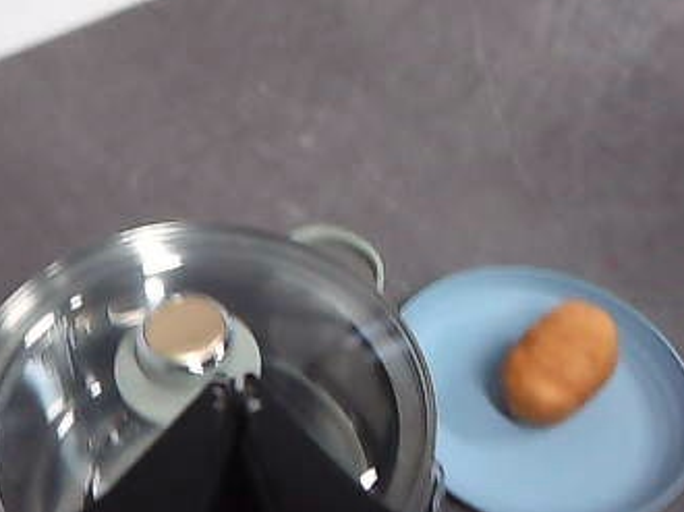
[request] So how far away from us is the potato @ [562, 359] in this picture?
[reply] 57.7 centimeters
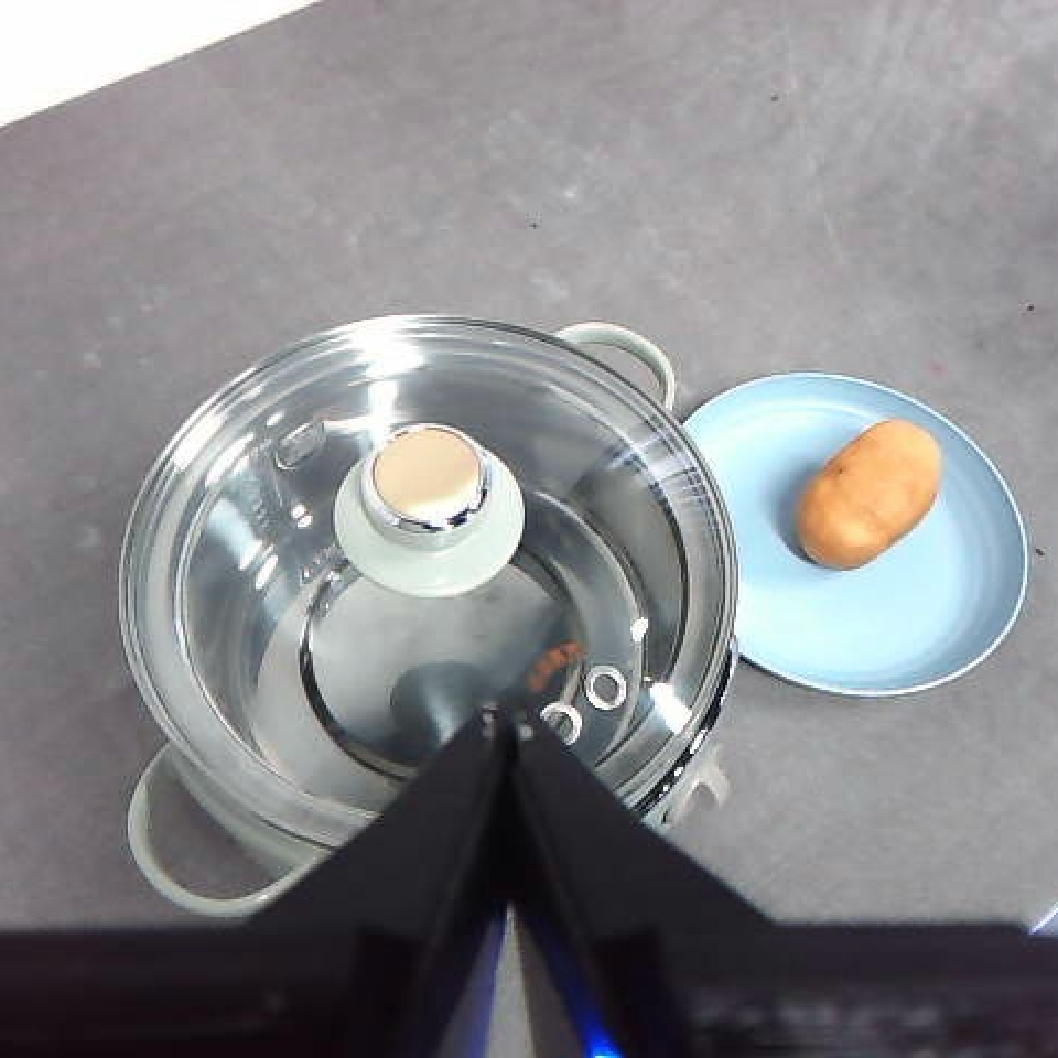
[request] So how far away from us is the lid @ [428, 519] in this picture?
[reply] 34.6 centimeters
